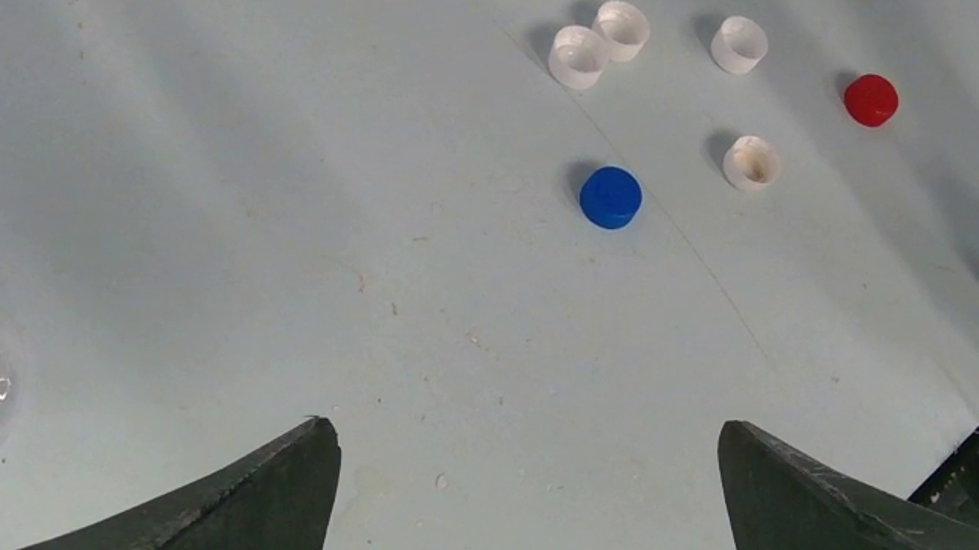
Query: How far is the white bottle cap at (580, 51) beyond where the jaws currently end, along the gripper axis in mm?
Result: Around 274 mm to go.
Query: Hey, is the blue cap at (612, 190) within 100 mm of your fingertips right now?
Result: no
Query: On which side, left or right, of the fingers is the white bottle cap at (580, 51)?
Result: Right, that's it.
